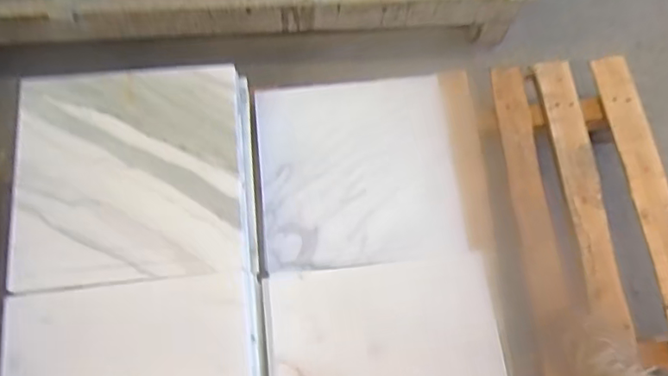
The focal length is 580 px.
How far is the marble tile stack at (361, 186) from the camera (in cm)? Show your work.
Endpoints: (261, 183), (453, 165)
Real span ≈ 29.3 cm
Span in pixels = √((453 - 261)² + (183 - 165)²) = 193 px
Distance from the camera = focal length × real span / span in pixels = 580 × 29.3 / 193 = 88.1 cm
